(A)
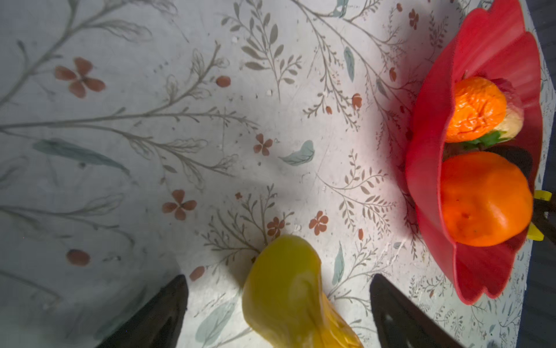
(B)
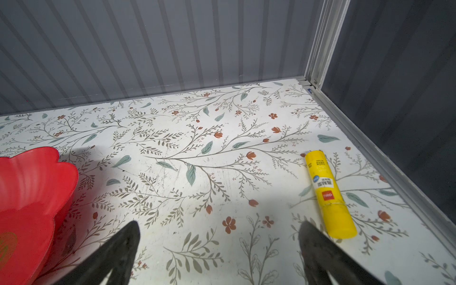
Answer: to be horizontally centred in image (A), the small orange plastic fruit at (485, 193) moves left.
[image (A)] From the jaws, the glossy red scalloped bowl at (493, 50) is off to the right as seen in the photo.
